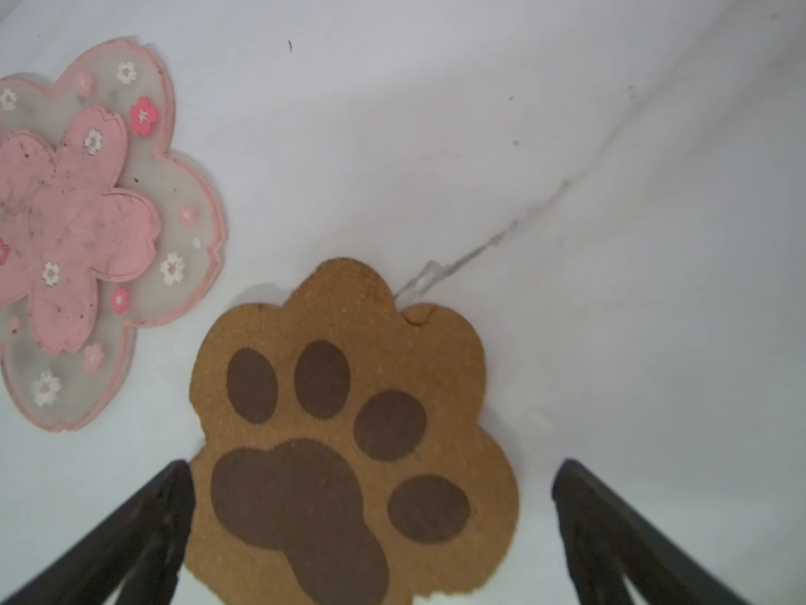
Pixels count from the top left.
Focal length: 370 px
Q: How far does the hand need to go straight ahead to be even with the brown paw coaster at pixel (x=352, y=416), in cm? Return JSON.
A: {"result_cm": 2.9}
